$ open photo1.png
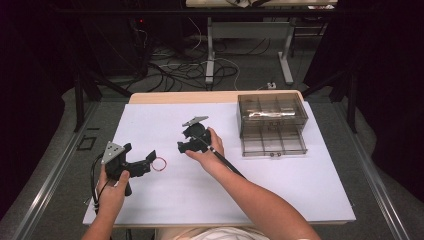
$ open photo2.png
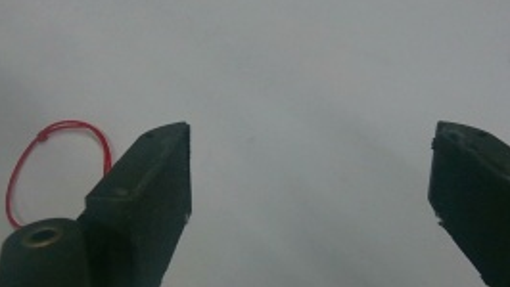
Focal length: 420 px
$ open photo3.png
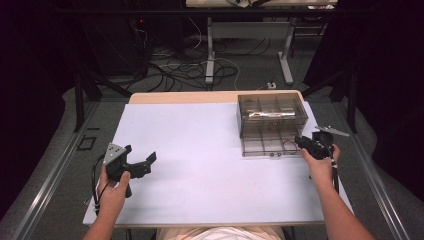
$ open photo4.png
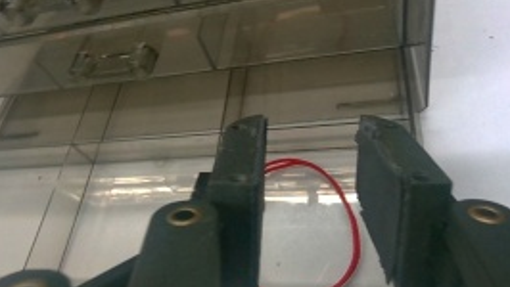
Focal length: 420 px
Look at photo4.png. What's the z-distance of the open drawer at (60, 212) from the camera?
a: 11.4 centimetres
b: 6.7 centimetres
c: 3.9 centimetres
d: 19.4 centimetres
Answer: d
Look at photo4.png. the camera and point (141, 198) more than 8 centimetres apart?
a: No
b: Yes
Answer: b
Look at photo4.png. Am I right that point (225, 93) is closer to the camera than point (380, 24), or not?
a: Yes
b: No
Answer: b
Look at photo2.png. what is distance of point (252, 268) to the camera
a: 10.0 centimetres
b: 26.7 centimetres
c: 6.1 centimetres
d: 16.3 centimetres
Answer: d
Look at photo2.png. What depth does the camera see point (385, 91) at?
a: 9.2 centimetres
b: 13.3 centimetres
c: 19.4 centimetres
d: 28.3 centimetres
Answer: c
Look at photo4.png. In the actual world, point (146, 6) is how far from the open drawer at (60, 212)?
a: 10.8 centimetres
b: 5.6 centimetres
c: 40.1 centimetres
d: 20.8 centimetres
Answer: a
